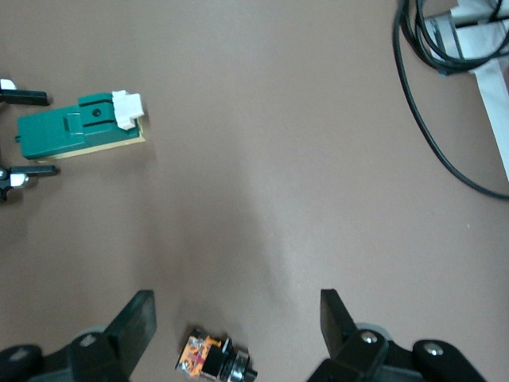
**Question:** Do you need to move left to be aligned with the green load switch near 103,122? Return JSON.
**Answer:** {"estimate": true}

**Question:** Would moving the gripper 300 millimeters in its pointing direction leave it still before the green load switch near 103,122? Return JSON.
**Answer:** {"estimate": false}

